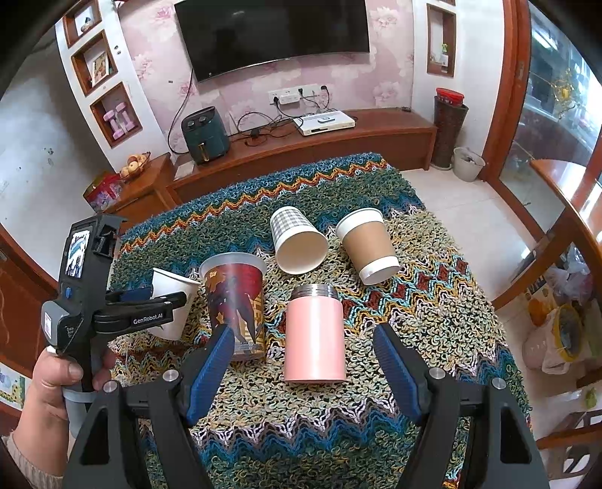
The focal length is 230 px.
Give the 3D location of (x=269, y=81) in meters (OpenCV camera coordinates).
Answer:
(-0.219, -1.138, 1.084)

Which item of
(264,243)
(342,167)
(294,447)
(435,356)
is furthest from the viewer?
(342,167)

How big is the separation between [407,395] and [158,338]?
35.4cm

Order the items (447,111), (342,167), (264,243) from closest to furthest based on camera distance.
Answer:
(264,243) → (342,167) → (447,111)

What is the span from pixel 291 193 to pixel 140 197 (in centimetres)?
104.5

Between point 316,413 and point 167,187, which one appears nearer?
point 316,413

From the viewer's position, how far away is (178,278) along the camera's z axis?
250 millimetres

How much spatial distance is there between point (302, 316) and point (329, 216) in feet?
0.684

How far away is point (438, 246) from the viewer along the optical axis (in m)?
0.321

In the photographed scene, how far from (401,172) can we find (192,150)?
135.8cm

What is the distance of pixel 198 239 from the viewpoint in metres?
0.397

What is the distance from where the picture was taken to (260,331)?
0.247 m

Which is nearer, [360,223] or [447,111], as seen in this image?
[360,223]

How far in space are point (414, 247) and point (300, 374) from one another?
250 millimetres

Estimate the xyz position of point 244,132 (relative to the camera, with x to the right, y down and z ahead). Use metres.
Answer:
(-0.398, -0.886, 1.321)

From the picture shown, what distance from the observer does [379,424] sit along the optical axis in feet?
0.685

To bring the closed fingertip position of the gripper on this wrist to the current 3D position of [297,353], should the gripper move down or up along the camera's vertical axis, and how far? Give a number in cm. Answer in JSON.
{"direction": "down", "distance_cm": 4.9}

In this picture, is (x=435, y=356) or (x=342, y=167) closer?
(x=435, y=356)

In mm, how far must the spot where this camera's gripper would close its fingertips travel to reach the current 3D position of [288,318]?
117

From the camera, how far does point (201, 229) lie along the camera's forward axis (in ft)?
1.348

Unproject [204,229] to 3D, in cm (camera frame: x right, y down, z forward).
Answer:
(-18.8, -6.8, 40.4)

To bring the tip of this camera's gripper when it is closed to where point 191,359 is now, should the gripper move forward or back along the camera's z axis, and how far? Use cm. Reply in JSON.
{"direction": "back", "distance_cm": 4.5}

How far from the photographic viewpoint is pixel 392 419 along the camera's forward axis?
0.209 metres

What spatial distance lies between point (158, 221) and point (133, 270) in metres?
0.133

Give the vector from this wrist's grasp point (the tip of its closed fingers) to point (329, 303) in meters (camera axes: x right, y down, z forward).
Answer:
(0.025, 0.003, 0.109)

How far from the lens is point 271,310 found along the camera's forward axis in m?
0.306

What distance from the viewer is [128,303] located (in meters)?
0.172
